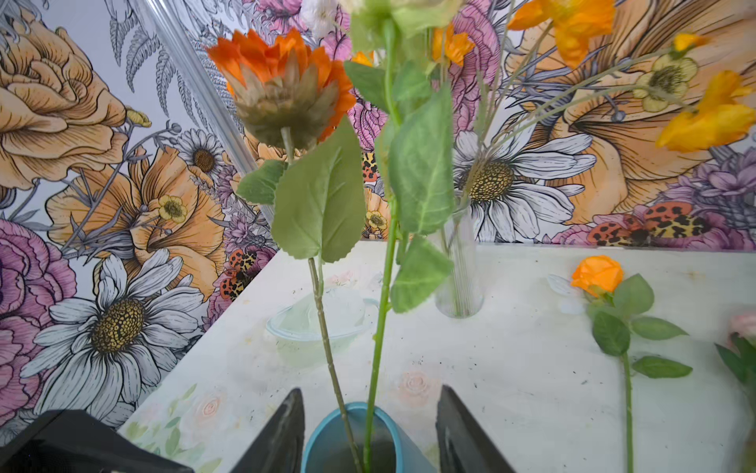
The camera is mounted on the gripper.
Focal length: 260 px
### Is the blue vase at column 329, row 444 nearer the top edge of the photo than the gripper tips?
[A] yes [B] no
B

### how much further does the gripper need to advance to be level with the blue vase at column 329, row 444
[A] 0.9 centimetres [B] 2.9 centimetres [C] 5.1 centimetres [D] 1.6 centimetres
C

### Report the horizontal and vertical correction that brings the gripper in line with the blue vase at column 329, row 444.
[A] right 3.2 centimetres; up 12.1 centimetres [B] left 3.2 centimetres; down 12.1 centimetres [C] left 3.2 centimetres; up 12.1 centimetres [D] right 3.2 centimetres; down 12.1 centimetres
B

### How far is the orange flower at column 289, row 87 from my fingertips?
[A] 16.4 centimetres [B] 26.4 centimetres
A

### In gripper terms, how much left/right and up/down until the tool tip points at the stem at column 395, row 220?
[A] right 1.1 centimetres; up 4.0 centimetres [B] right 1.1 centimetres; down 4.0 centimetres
A

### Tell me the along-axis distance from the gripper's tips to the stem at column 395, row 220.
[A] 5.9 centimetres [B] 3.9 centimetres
A

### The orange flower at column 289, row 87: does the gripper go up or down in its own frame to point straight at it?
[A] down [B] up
B

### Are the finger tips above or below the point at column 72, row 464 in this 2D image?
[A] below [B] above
B

